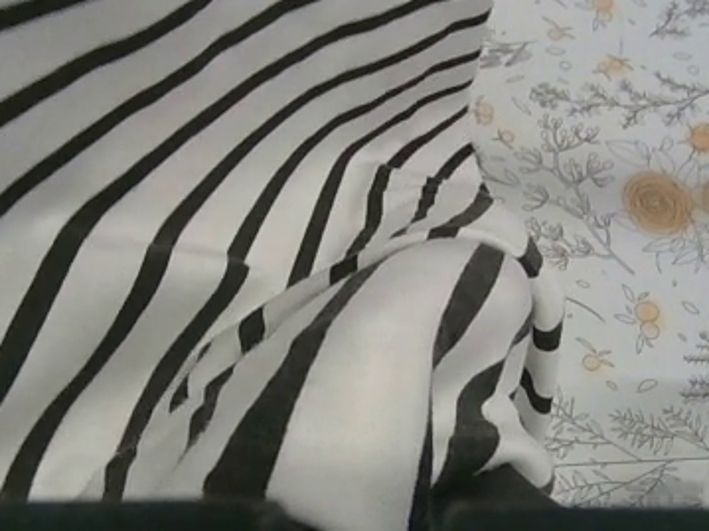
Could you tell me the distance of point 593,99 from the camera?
1.444 ft

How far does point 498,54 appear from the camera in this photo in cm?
44.9

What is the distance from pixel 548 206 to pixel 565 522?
39.1cm

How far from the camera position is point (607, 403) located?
36.8cm

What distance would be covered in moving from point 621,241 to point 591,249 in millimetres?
18

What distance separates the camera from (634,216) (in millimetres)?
411

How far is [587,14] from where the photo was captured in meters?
0.47

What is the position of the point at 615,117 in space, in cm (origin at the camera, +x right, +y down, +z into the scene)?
(14.9, -8.5, 43.6)

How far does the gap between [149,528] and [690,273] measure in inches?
16.12

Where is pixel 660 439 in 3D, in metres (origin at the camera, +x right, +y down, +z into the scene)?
(0.147, 0.084, 0.363)

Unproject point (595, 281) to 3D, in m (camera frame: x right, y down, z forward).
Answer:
(0.125, 0.008, 0.394)

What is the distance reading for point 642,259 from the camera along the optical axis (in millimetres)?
401

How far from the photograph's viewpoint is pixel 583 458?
0.36 meters

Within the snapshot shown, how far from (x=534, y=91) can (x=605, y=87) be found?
0.142 feet

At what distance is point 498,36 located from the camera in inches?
17.86

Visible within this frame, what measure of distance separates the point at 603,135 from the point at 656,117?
0.04m

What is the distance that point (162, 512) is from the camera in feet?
0.11
